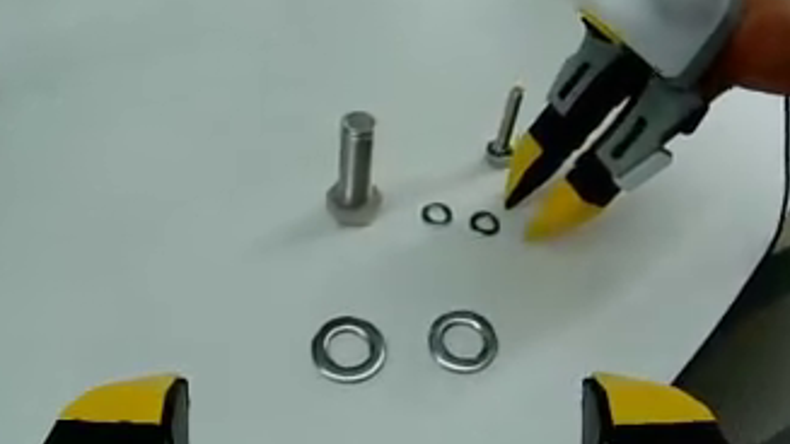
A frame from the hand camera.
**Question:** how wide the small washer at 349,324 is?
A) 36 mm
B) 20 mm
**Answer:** A

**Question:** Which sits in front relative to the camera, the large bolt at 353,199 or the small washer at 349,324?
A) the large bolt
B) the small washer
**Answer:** B

